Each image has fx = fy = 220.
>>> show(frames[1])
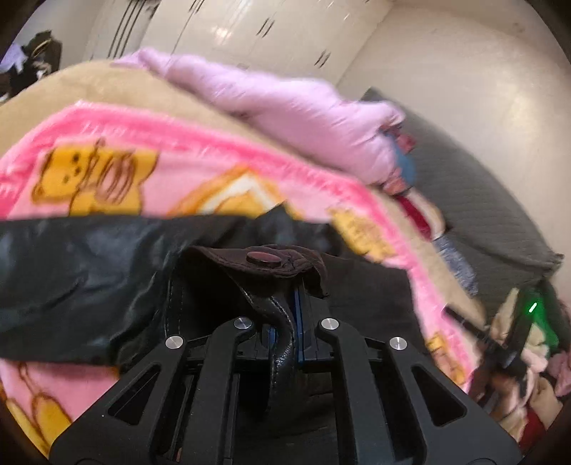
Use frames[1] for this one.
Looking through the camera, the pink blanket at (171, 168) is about 33 cm away.
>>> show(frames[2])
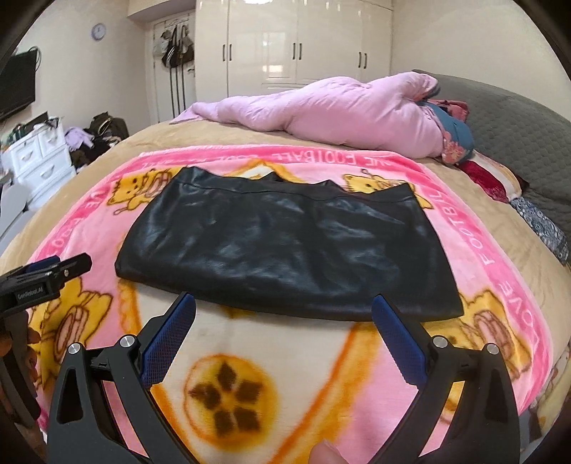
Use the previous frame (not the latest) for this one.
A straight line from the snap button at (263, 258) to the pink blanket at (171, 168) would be 31 cm long.
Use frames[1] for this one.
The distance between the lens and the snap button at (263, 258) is 11 cm.
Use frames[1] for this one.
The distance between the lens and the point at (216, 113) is 72 cm.
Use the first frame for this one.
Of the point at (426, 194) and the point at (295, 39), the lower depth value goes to the point at (426, 194).
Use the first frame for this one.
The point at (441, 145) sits 120 cm from the camera.
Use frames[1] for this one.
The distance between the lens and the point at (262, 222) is 33 cm.
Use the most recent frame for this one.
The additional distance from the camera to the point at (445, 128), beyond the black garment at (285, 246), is 44 cm.
